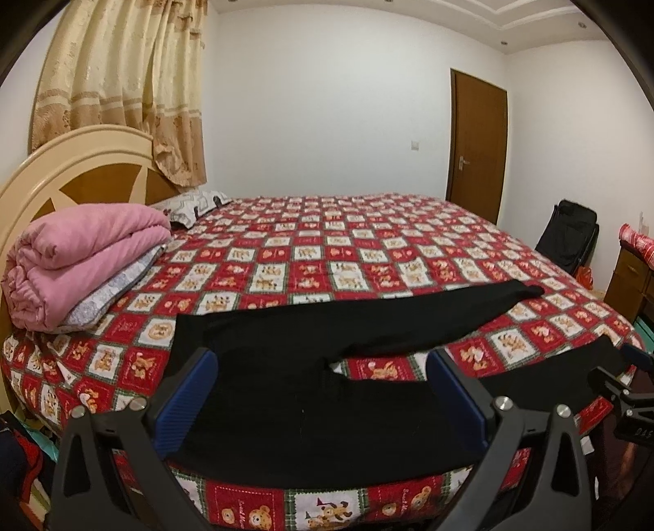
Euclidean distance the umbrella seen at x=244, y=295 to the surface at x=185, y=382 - Can't see any umbrella.
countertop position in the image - Not in this picture.
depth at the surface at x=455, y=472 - 0.204 m.
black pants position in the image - x=311, y=392
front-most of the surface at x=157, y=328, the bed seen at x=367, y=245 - The surface at x=157, y=328.
